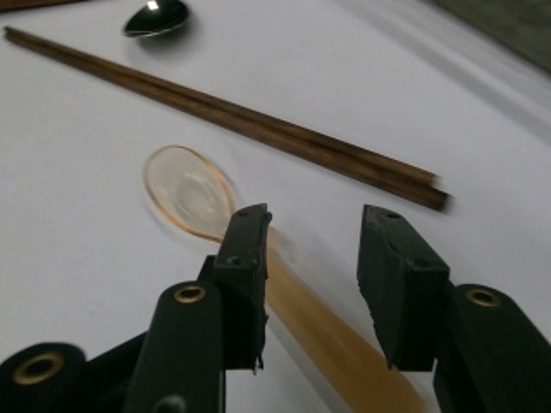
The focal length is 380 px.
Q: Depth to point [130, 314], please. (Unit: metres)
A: approx. 0.138 metres
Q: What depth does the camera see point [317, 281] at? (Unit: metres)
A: approx. 0.136 metres
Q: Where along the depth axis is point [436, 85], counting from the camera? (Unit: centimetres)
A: approx. 17.1 centimetres
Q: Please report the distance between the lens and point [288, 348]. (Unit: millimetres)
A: approx. 127 millimetres
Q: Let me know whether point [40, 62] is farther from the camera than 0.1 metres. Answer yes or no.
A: yes
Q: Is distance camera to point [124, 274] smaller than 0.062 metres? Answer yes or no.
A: no
